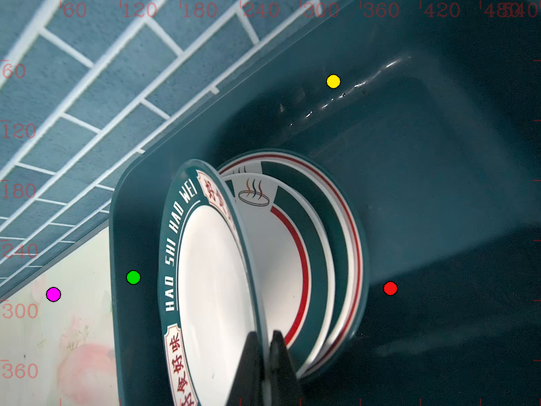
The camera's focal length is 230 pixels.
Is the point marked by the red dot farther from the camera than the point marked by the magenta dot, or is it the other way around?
The point marked by the magenta dot

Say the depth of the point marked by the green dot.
0.230 m

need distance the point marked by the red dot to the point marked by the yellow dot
0.174 m

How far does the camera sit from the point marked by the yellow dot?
0.215 m

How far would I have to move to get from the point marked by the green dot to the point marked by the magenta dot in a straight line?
0.304 m

